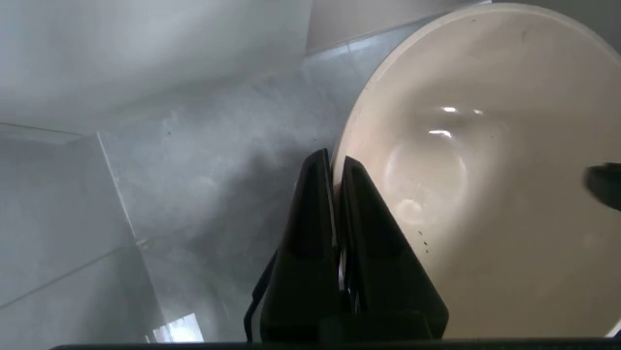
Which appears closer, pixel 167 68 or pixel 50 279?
pixel 167 68

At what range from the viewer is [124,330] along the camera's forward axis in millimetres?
558

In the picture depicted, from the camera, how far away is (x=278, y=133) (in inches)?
26.60

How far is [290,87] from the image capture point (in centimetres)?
67.2

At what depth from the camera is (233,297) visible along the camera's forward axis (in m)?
0.70

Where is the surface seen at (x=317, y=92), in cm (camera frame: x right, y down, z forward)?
(1.6, -18.8, 67.7)

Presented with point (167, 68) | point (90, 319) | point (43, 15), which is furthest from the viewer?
point (90, 319)

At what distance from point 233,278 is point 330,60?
1.726 ft

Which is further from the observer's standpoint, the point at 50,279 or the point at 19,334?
the point at 50,279

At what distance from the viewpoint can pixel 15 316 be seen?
379 millimetres

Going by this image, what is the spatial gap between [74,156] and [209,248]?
1.017 ft

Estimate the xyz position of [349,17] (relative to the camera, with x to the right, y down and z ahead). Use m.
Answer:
(0.069, -0.285, 0.548)

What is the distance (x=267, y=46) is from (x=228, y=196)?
1.224ft

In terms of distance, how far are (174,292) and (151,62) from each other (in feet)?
1.75

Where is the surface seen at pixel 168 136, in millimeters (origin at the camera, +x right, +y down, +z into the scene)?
(-301, -90, 656)

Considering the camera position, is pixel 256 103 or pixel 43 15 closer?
pixel 43 15

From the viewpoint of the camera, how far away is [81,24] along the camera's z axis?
22.4 cm

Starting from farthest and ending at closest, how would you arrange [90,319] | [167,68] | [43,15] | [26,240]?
[90,319], [26,240], [167,68], [43,15]

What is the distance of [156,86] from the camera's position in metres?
0.39

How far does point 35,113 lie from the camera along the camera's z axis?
336 mm

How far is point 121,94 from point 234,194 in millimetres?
338

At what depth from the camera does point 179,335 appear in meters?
0.71

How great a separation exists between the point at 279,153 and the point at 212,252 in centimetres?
26.4
